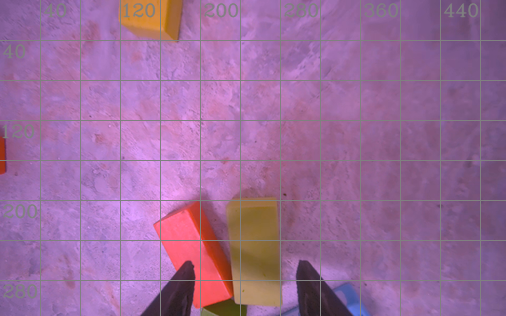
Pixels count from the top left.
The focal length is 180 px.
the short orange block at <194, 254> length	6.3 cm
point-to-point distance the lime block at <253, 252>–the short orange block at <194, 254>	3.8 cm
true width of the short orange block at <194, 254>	3.2 cm
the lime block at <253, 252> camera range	10.7 cm
